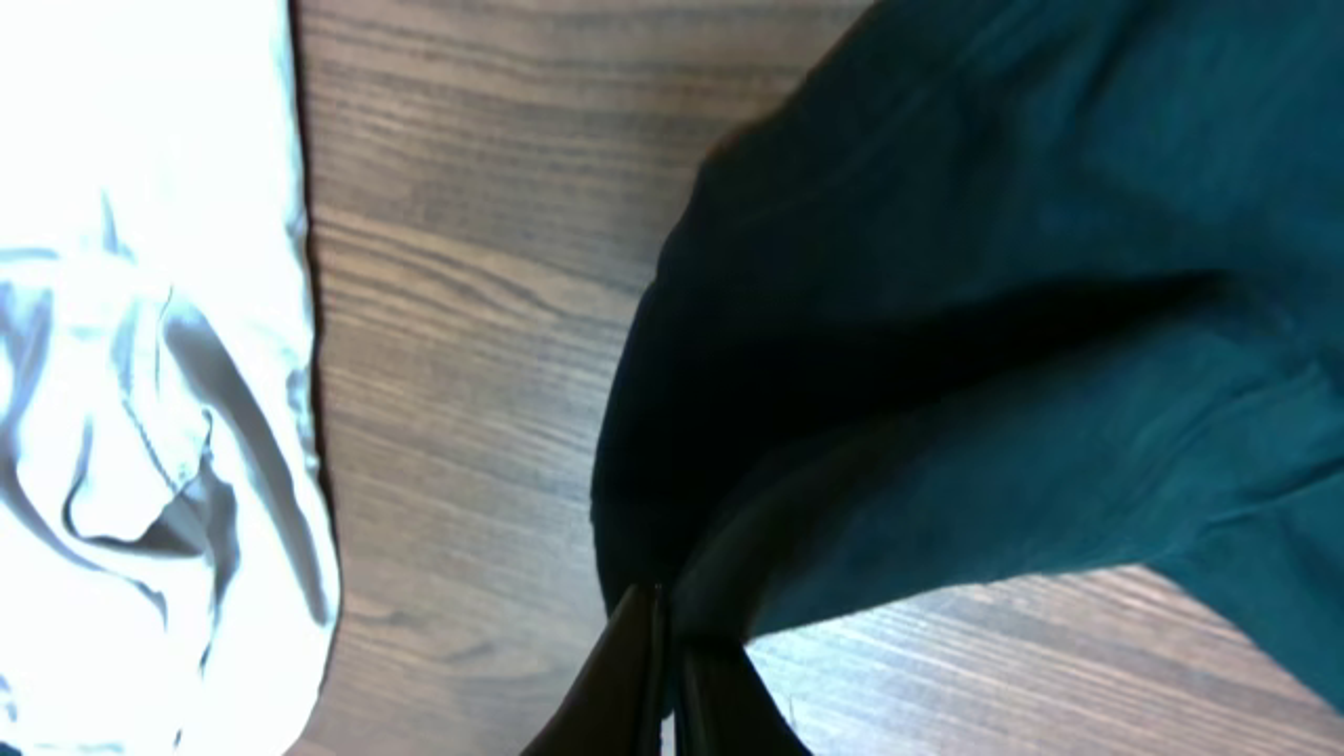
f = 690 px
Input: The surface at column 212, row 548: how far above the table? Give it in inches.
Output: Its height is 1.1 inches.
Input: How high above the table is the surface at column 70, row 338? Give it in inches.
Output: Its height is 1.3 inches.
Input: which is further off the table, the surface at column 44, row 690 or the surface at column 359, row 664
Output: It's the surface at column 44, row 690.
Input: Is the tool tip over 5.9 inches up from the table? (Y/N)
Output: N
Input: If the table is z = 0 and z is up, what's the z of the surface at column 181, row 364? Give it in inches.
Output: It's 1.1 inches up.
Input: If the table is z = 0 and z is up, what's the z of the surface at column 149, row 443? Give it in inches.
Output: Its height is 1.6 inches.
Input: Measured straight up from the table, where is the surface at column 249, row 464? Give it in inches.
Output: Its height is 0.9 inches.
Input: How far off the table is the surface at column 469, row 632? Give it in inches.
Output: It's 0.0 inches up.
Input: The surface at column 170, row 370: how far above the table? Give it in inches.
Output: Its height is 1.1 inches.
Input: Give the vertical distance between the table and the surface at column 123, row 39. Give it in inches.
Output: It's 0.9 inches up.
